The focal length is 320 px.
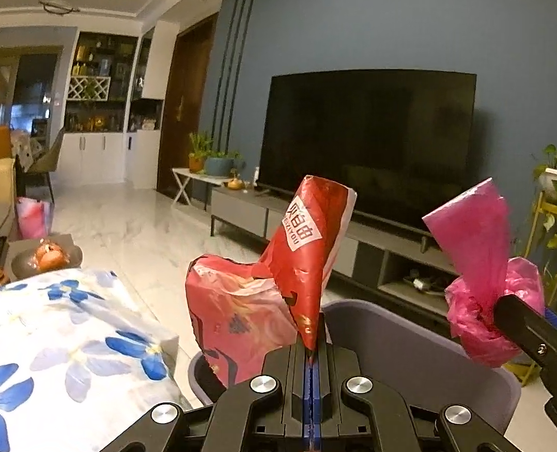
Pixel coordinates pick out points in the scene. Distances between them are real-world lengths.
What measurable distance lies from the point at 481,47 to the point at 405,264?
1.252 m

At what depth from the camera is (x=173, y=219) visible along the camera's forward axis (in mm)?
2764

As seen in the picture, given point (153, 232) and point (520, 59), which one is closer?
point (520, 59)

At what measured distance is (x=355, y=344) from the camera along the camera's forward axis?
33.7cm

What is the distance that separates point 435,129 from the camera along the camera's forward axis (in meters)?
1.328

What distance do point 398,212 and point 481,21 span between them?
120.9 centimetres

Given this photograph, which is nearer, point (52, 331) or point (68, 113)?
point (52, 331)

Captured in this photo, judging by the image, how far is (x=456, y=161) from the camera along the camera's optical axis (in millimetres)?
1269

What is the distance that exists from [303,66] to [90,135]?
136.52 inches

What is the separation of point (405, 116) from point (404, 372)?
4.761 ft

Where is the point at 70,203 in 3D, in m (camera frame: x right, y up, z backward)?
(-2.399, 0.300, -3.021)

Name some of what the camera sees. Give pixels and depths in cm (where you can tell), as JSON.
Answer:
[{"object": "crumpled red snack wrapper", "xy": [263, 299], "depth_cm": 12.8}, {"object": "blue-flower cloth", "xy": [31, 382]}, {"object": "grey trash bin", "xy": [418, 345], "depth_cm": 28.5}, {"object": "TV", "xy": [367, 144], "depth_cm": 163.4}, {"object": "pink bag", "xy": [480, 257], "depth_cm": 12.0}]

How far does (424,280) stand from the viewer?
4.377 ft

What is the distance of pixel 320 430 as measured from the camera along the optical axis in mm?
68

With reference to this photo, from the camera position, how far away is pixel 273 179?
2208 millimetres

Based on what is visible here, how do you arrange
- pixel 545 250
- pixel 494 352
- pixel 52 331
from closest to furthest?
pixel 494 352
pixel 52 331
pixel 545 250

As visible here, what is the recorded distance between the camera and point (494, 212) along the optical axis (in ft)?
0.366

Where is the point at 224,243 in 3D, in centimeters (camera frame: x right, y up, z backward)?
(-39.8, -12.7, -229.1)
